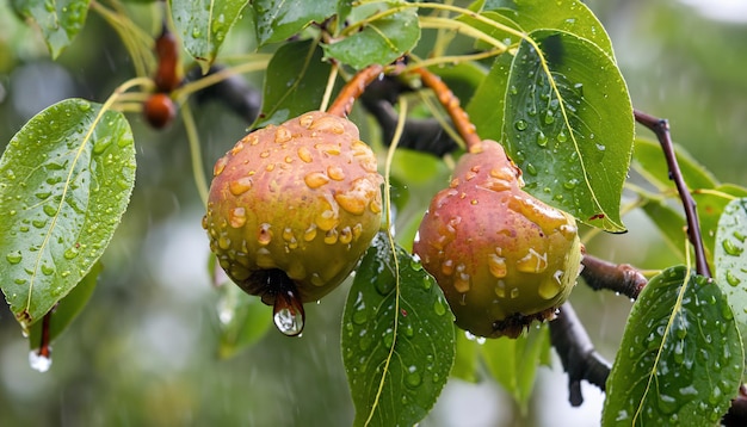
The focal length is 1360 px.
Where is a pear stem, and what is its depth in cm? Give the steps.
Position in the image: (452, 109)
Endpoints: (423, 68), (481, 150)
Size in the image = √((481 − 423)² + (150 − 68)²) = 100 px
Real size ≈ 3.4 cm
Depth = focal length × real size / size in the image = 1360 × 3.4 / 100 = 46.2 cm
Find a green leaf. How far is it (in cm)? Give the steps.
Position in the image: (570, 127)
Endpoints: (547, 31), (594, 224)
Size in the image = √((594 − 547)² + (224 − 31)²) = 199 px
Real size ≈ 6.0 cm
Depth = focal length × real size / size in the image = 1360 × 6.0 / 199 = 41.0 cm
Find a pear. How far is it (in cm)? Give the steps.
Position in the image: (294, 209)
Endpoints: (253, 292), (337, 116)
Size in the image = √((337 − 253)² + (292 − 116)²) = 195 px
Real size ≈ 5.6 cm
Depth = focal length × real size / size in the image = 1360 × 5.6 / 195 = 39.1 cm
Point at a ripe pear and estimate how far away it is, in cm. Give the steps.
Position in the image: (498, 246)
Endpoints: (464, 155), (526, 325)
Size in the image = √((526 − 464)² + (325 − 155)²) = 181 px
Real size ≈ 5.4 cm
Depth = focal length × real size / size in the image = 1360 × 5.4 / 181 = 40.6 cm
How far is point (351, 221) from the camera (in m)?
0.388
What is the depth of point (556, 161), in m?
0.408
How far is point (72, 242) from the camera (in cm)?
40.2
